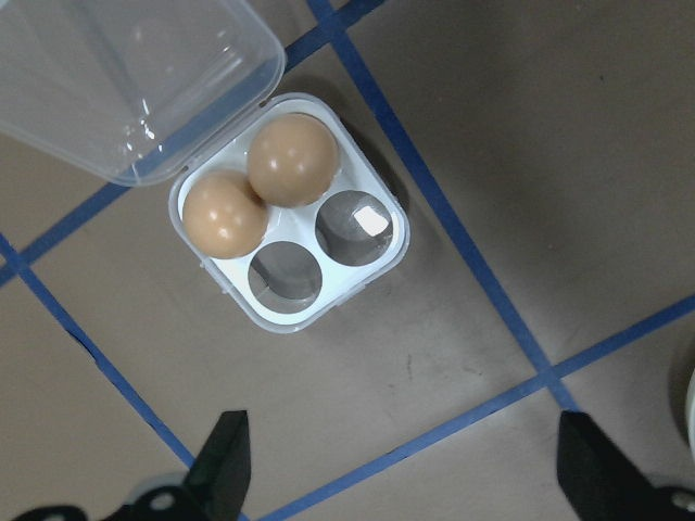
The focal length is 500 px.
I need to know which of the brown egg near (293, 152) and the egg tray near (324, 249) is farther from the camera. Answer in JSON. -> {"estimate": "egg tray"}
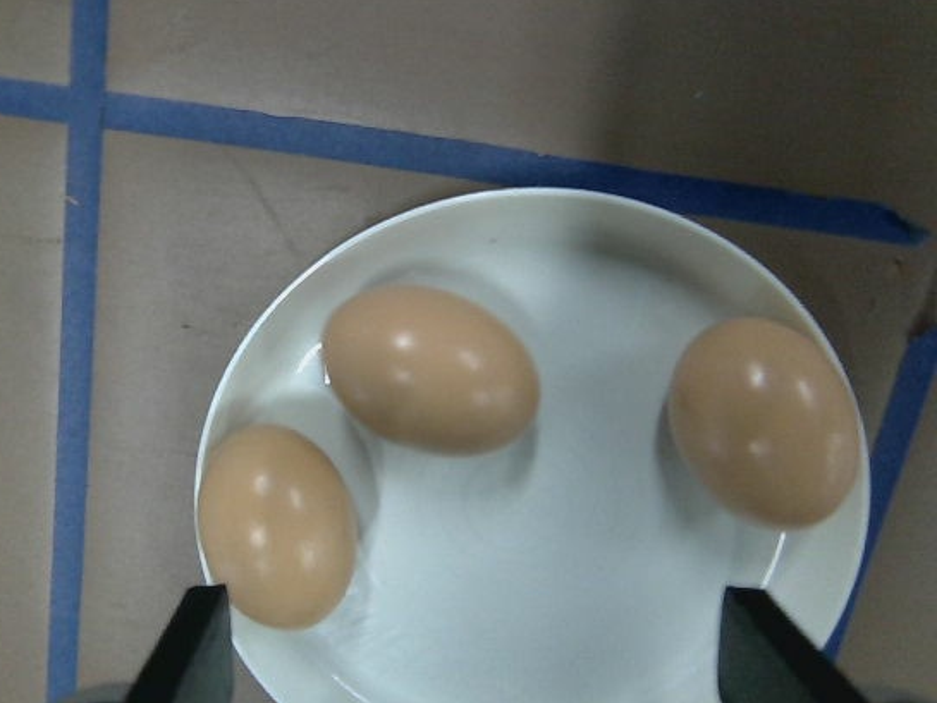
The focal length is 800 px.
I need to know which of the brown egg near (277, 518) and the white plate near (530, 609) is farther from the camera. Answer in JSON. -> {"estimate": "white plate"}
